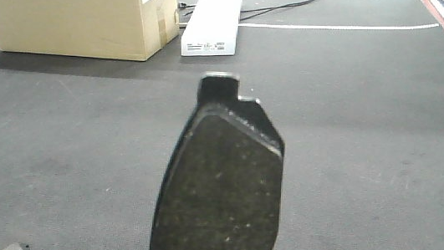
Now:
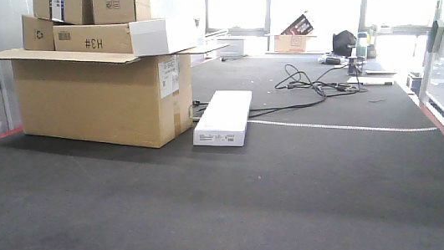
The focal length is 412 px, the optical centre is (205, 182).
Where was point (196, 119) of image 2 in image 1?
[183, 25]
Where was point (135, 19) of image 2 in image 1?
out of view
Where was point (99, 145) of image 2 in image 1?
[80, 60]
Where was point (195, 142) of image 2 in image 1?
[183, 52]
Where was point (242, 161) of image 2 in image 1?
[233, 72]
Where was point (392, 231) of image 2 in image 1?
[387, 141]
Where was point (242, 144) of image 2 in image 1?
[233, 52]
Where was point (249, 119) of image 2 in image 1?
[240, 23]
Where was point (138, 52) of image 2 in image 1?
out of view
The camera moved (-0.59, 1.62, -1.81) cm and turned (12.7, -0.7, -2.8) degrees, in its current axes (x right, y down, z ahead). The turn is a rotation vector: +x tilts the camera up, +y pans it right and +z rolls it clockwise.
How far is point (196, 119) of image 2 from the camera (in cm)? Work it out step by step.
Same point in image 1: (183, 25)
Lens distortion: small
With the camera's turn undone = (183, 25) rotated by (-12.7, 0.7, 2.8) degrees = (194, 122)
Parallax in y = 122 - 119 = 3 px, too small to triangulate
Depth by eye: about 138.1 cm
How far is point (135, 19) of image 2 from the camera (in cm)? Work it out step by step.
Same point in image 1: out of view, so can't triangulate
Depth by eye: about 113.7 cm
